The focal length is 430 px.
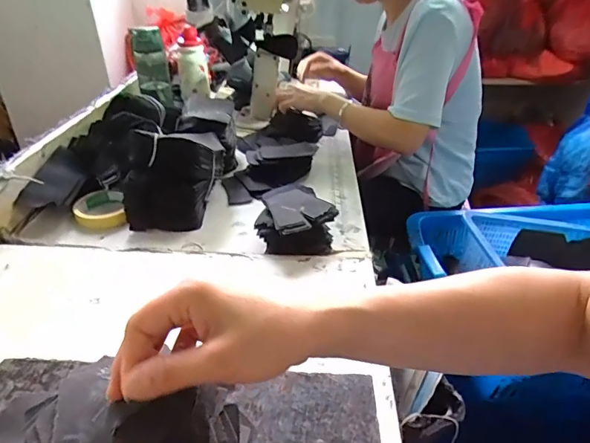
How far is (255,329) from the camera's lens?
10.41 inches

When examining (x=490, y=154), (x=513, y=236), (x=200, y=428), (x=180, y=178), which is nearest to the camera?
(x=200, y=428)

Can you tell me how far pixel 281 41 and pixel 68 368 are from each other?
77.9 centimetres

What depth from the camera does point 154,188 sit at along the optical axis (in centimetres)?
67.8

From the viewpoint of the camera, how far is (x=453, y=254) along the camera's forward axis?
3.042ft

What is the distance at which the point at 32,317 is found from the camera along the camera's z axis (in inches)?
19.88

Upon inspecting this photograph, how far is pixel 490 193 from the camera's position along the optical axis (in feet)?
6.01

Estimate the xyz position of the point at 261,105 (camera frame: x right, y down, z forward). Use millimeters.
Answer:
(-81, -279, 1038)

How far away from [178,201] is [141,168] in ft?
0.25

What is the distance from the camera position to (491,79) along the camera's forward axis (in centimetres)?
165.3

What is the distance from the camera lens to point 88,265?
582 mm

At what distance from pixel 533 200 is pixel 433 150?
1.10 meters

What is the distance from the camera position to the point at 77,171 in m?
0.72

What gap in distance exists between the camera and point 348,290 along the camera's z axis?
558 millimetres

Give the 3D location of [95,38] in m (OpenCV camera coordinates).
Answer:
(-0.771, -0.708, 1.669)

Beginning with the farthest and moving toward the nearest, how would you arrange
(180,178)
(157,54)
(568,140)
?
(568,140), (157,54), (180,178)

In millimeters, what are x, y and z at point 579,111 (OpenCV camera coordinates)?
(1301, -505, 1977)

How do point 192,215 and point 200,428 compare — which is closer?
point 200,428

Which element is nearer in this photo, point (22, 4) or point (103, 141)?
point (103, 141)

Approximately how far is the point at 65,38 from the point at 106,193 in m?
1.20

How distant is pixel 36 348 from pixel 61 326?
3.5cm

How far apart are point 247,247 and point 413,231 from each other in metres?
0.42
